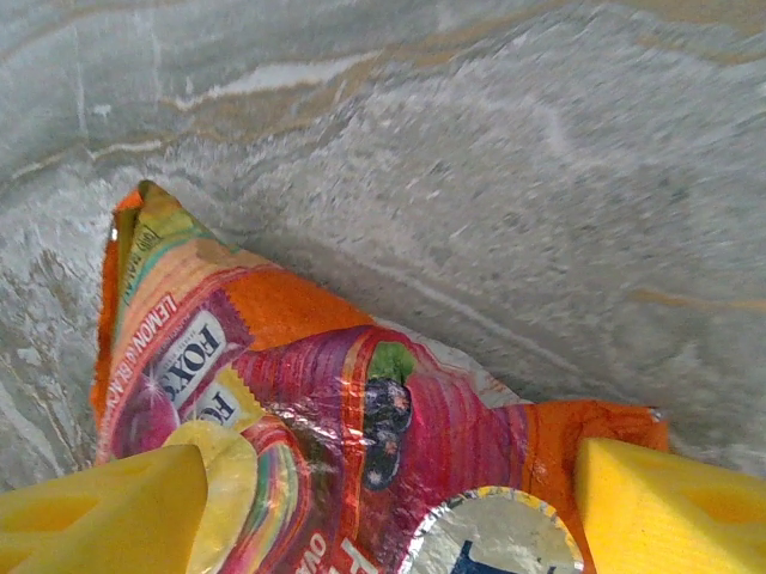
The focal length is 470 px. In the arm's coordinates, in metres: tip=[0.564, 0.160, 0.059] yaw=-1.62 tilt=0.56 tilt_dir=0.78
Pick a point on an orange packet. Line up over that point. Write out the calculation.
Orange packet: pixel (359, 419)
Going straight down, the gripper lands at: (391, 462)
Error right in the image ≈ -0.008 m
Error up in the image ≈ 0.008 m
Image right, in the arm's axes = (cos(yaw), sin(yaw)) = (cos(-1.62), sin(-1.62)) = (-0.049, -0.999)
Image up, in the arm's axes = (-sin(yaw), cos(yaw)) = (0.999, -0.049)
Move = error right × image right + error up × image up = -0.008 × (-0.049, -0.999) + 0.008 × (0.999, -0.049) = (0.008, 0.008) m
New position = tip + move = (0.564, 0.160) + (0.008, 0.008) = (0.572, 0.168) m
Length of the move = √(0.008² + 0.008²) = 0.011 m
Lined up before the move (within 0.02 m)? 0.011 < 0.02, so yes
